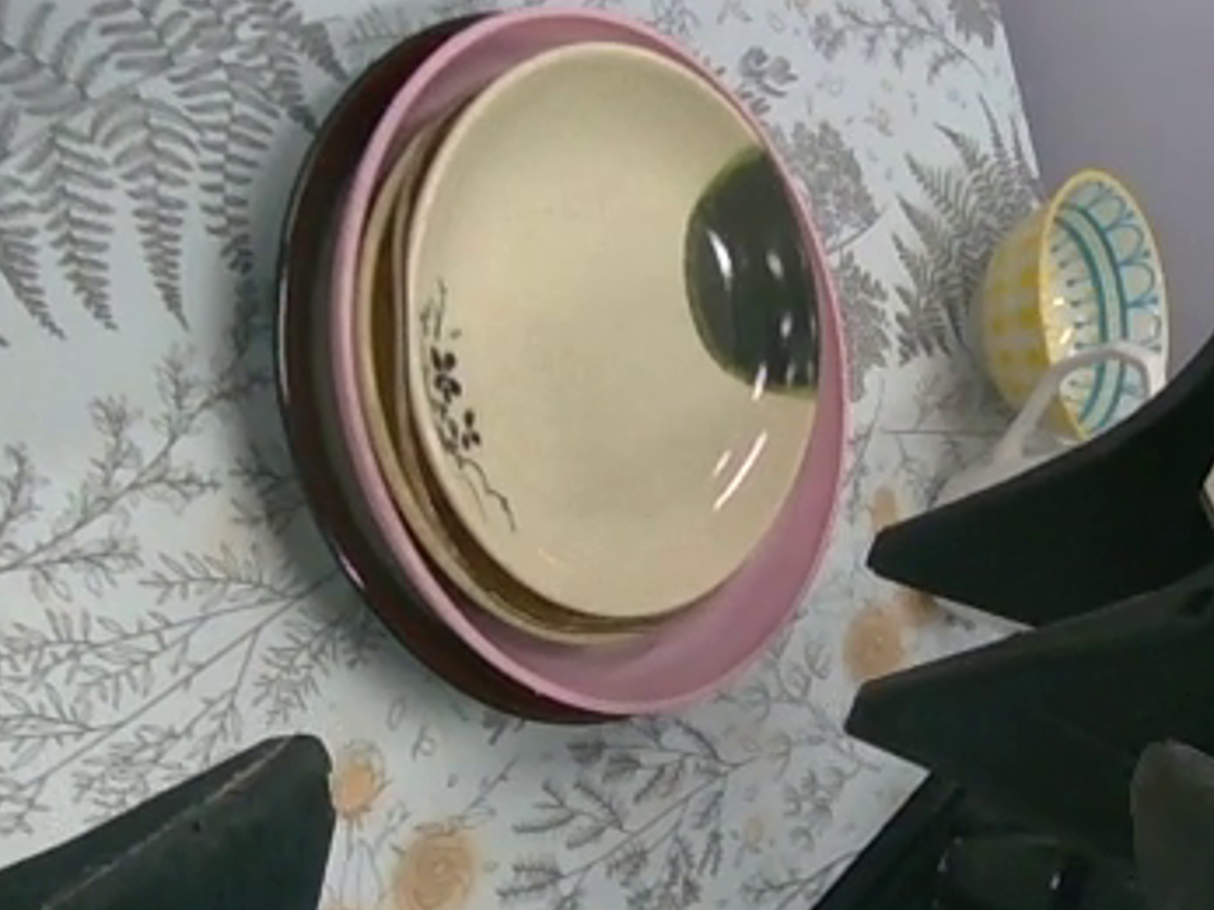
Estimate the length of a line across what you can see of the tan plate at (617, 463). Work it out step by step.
Actual size ≈ 14.7 cm
Edges: (535, 62), (665, 610)
Size in pixels = √((665 − 535)² + (610 − 62)²) = 563 px
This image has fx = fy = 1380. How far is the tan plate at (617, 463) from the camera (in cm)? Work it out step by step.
Distance from the camera = focal length × actual size ÷ size in pixels = 1380 × 14.7 ÷ 563 = 36.0 cm
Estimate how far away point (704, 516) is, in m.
0.404
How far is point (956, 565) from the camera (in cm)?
38.6
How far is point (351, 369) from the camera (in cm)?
31.9
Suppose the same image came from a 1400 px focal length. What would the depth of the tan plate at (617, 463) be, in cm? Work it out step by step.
Distance from the camera = focal length × actual size ÷ size in pixels = 1400 × 14.7 ÷ 563 = 36.6 cm
